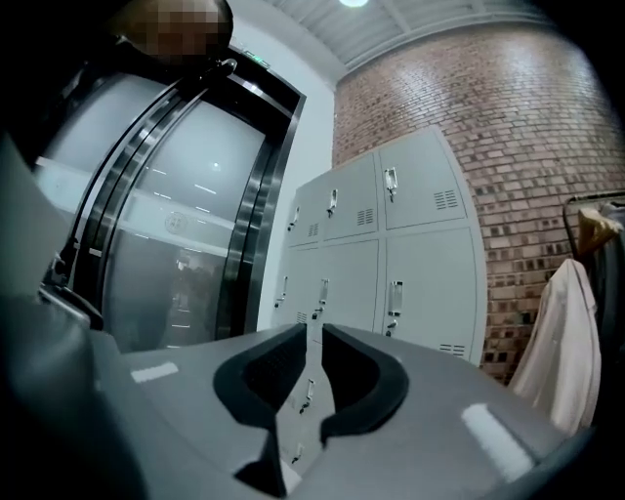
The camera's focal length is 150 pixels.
Q: Is point <333, 118> located more distant from the camera compared to point <224, 304>? True or false?
A: true
Q: how far point <224, 304> from point <315, 190>
Roughly is fine.
A: 35 inches
Q: What depth would a depth sensor at the camera report for point <242, 233>? Roughly is fine.
A: 37 inches
Q: Compute the depth of point <340, 322> in camera coordinates. Roughly is fine.
A: 20 inches
Q: Is point <326, 257> further away from the camera than point <315, 190>? True or false?
A: false
